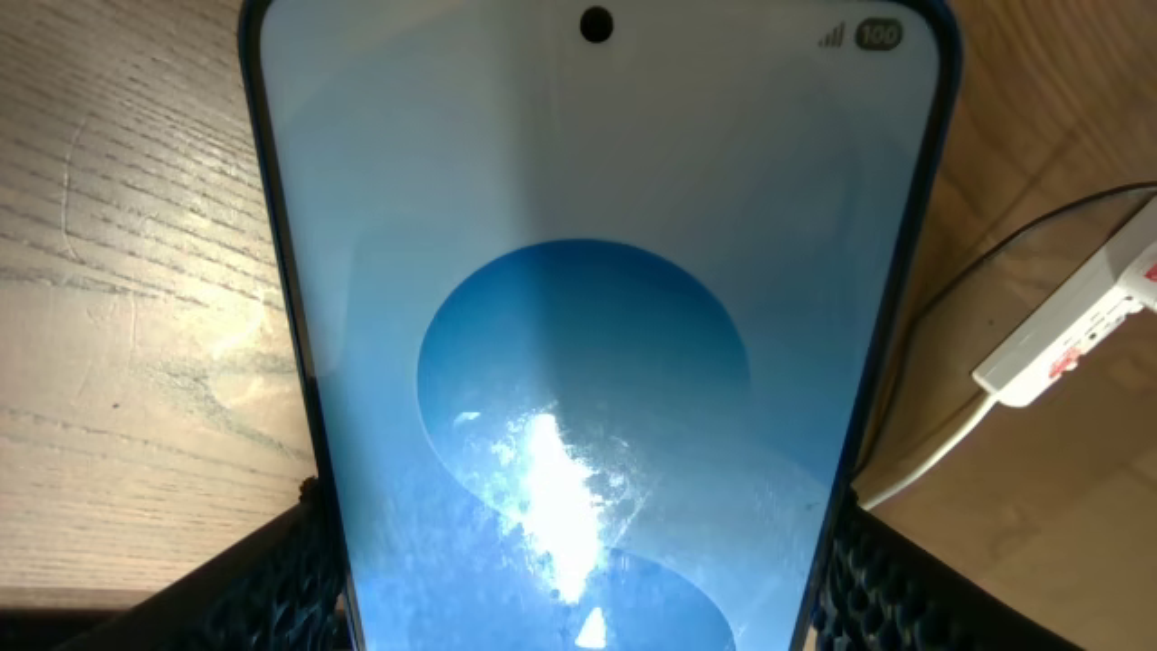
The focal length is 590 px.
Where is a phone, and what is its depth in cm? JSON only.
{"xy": [597, 187], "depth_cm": 7.0}
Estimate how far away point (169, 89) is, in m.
0.175
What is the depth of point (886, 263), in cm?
7.3
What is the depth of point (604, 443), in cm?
8.2
